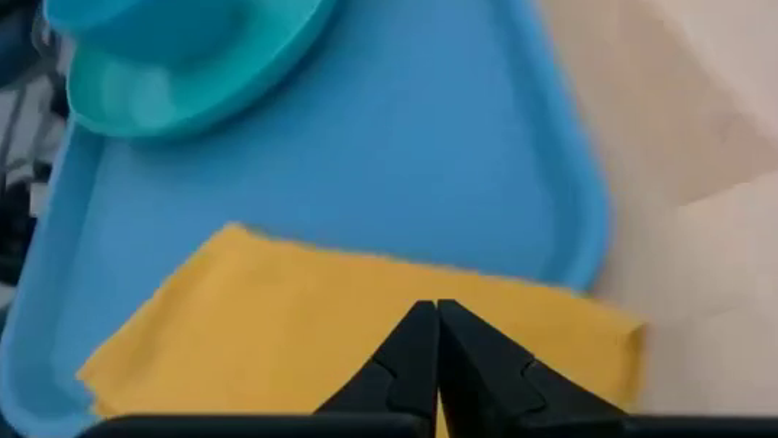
Query: how far to strafe and how far to raise or lower to aim at the teal bowl seen at (160, 16)
(in millimetres) Positive means right and down.
Result: -154, -83
Query: If the end effector travels 120 millimeters straight along where it's pointed, does it stop short of the teal bowl seen at (160, 16)?
Result: yep
